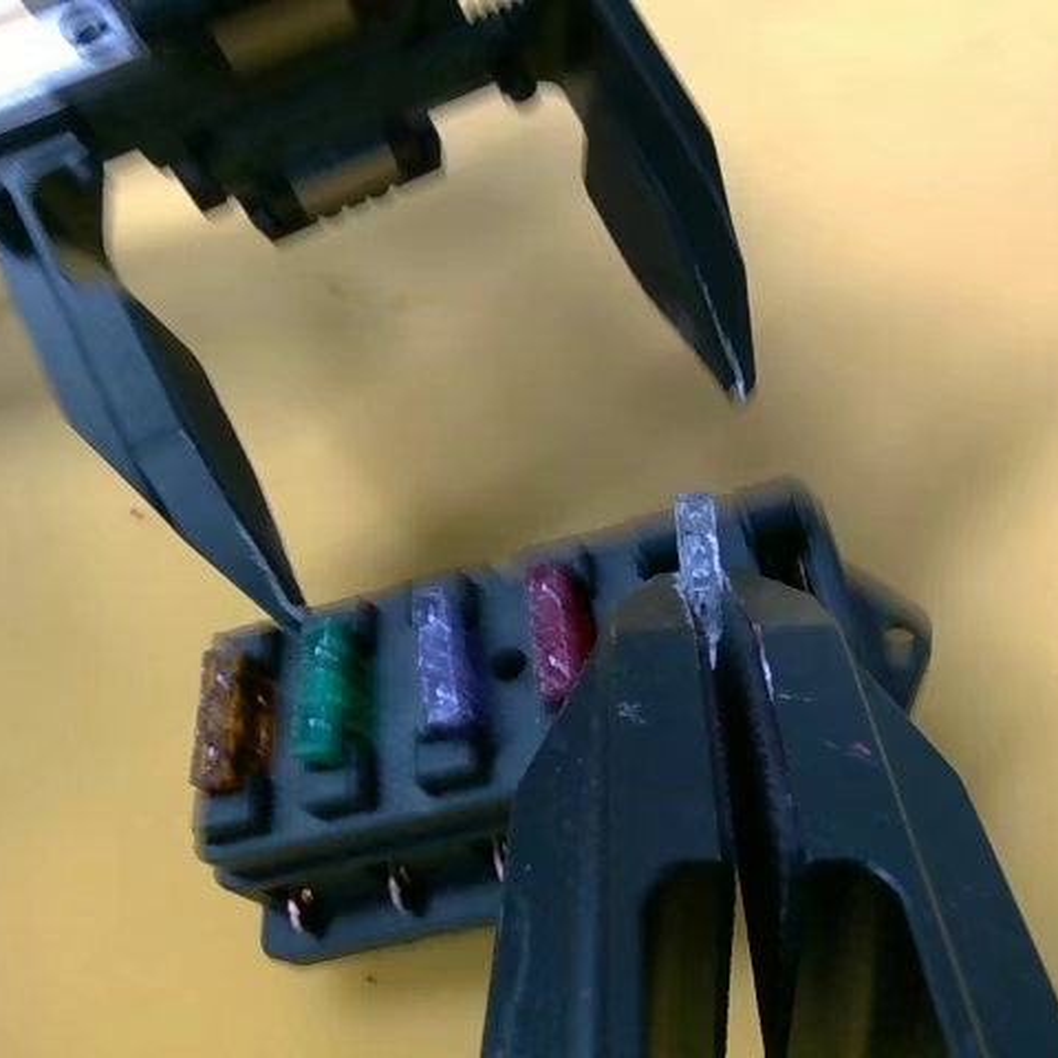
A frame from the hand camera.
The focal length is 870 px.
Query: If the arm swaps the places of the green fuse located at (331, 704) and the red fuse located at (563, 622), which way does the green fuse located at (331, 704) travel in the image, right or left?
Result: right
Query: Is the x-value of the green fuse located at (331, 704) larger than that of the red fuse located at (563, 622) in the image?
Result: no
